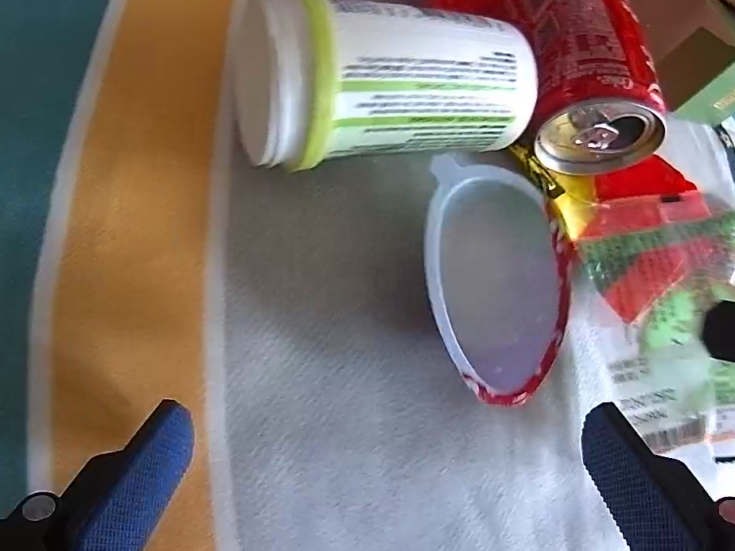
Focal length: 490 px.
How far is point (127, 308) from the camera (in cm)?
12.3
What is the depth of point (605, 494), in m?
0.09
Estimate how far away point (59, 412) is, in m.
0.11
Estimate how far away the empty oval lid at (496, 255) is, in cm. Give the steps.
True size ≈ 7.1 cm
Edges: (496, 164), (496, 405)
Size in the image = 405 - 164 = 241 px
Distance from the camera = focal length × true size / size in the image = 490 × 7.1 / 241 = 14.4 cm
